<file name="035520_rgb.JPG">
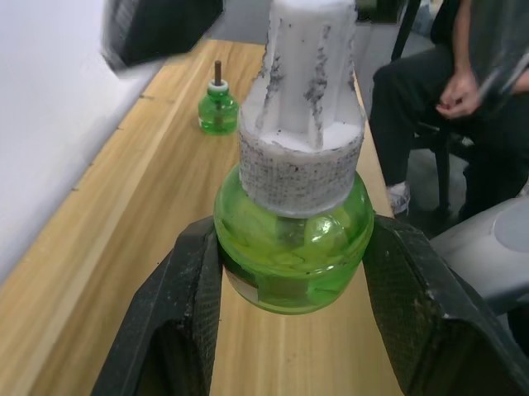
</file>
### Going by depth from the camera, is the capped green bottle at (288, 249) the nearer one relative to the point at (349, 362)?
Yes

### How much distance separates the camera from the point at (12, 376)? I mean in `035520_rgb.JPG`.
18 cm

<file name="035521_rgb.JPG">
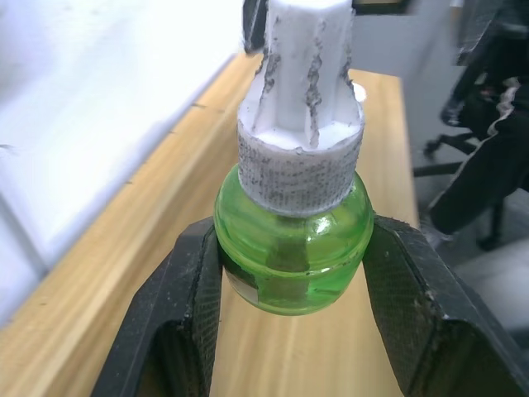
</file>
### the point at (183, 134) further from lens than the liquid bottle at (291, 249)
Yes

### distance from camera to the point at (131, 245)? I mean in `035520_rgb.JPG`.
25 cm

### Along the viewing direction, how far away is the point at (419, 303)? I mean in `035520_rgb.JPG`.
6 cm

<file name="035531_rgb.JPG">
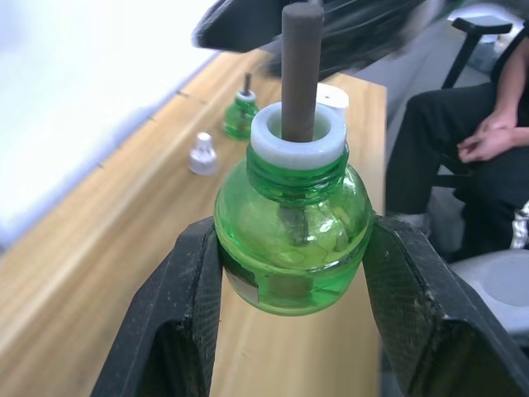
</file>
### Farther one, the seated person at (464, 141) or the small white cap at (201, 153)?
The seated person

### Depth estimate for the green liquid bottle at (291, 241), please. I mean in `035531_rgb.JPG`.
7 cm

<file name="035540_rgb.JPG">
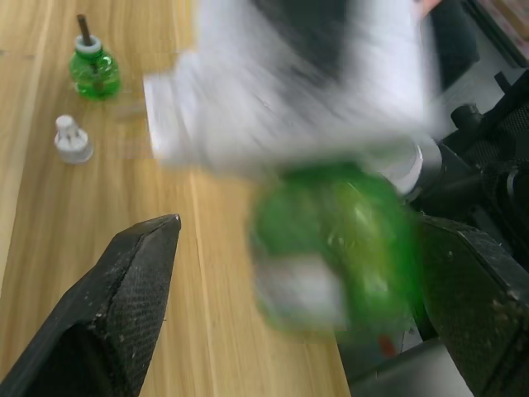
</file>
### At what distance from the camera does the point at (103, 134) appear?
31 cm

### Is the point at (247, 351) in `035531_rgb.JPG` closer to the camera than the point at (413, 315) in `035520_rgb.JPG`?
No

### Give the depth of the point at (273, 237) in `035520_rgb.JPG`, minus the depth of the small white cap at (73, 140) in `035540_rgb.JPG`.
-20 cm

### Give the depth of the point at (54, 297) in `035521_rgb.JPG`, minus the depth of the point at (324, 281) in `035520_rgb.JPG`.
16 cm

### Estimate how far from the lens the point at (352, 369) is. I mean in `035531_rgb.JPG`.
22 cm

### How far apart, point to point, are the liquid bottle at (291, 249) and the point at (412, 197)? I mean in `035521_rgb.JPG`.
31 cm

